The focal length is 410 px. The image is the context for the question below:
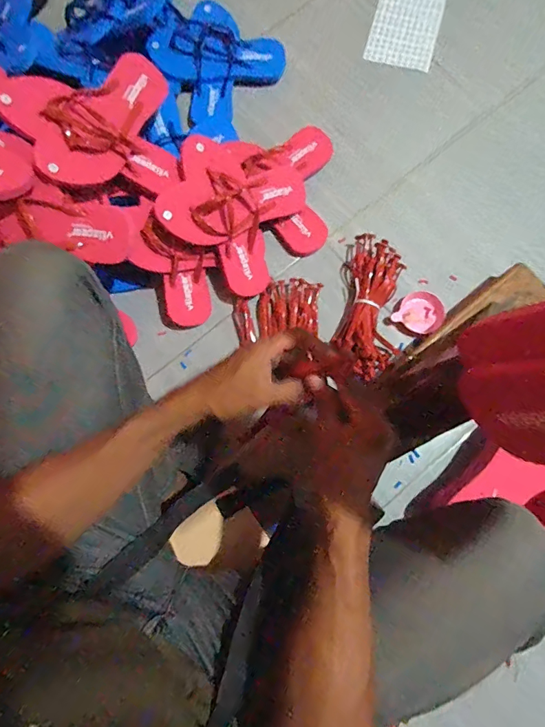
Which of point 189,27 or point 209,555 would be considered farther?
point 189,27

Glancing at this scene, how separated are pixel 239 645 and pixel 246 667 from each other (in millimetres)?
18

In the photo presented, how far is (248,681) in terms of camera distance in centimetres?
36.0

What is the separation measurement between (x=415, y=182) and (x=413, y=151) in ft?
0.201

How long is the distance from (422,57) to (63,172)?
686 millimetres

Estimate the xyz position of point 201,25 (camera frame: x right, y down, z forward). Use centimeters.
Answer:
(-12.5, -59.2, 72.0)

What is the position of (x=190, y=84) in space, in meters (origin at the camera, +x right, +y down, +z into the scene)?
(-0.148, -0.502, 0.739)

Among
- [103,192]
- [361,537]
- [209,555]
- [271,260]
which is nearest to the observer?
[361,537]

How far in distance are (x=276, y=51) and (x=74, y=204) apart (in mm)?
482

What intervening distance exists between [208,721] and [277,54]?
0.957 m

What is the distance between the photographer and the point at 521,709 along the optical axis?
0.595m

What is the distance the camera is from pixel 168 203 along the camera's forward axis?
0.598m

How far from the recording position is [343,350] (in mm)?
639

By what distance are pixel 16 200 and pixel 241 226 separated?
300 millimetres

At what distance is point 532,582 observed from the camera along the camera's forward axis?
345 mm

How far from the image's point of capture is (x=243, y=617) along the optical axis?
39.1 centimetres

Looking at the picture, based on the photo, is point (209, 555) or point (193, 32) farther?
point (193, 32)

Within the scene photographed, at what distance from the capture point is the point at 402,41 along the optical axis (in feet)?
2.561

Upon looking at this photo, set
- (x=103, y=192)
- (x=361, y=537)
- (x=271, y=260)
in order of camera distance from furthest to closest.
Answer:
(x=271, y=260), (x=103, y=192), (x=361, y=537)

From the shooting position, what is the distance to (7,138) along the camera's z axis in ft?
1.717

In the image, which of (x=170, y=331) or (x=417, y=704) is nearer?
(x=417, y=704)

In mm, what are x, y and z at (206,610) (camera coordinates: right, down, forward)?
(-65, 242, 404)

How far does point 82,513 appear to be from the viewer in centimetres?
37.0
